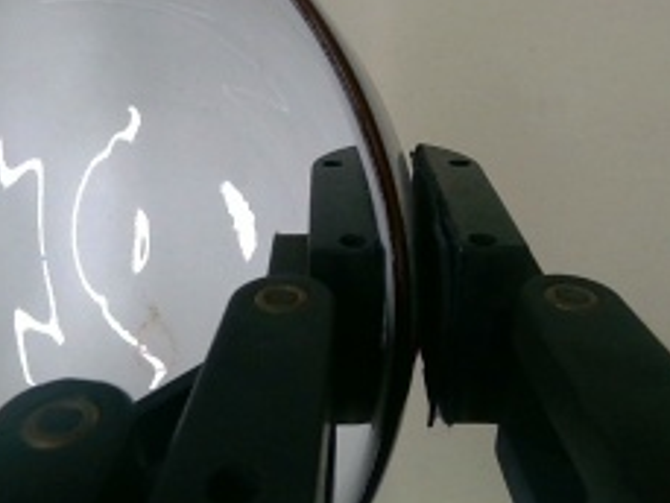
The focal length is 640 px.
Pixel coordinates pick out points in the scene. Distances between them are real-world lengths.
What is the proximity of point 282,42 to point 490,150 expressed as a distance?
16.1 cm

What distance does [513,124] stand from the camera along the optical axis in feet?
0.821

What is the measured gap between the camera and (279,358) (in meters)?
0.065

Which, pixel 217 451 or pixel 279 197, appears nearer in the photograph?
pixel 217 451

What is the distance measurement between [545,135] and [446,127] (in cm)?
3.9

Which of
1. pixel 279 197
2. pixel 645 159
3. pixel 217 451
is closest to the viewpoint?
pixel 217 451

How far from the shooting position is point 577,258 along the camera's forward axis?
0.831 feet

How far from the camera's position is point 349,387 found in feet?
0.275

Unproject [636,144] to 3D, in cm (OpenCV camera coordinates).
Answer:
(11.6, -4.1, 24.0)

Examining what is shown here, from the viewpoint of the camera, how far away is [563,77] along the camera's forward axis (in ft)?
0.794

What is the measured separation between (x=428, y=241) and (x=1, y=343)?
0.412 ft

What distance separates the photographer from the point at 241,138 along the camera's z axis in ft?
0.434

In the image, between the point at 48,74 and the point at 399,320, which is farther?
the point at 48,74

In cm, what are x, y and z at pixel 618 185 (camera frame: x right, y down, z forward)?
(11.1, -2.6, 24.4)

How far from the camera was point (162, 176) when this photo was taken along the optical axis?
0.478 ft

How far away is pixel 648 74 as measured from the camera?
23.4 centimetres

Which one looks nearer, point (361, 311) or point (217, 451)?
point (217, 451)

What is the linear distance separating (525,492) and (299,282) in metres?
0.036

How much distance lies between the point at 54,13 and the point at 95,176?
1.50 inches

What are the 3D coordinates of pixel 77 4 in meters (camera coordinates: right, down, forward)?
(-0.052, -0.050, 0.128)

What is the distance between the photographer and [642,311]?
25.0 cm

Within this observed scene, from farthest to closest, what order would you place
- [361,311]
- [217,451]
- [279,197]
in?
1. [279,197]
2. [361,311]
3. [217,451]
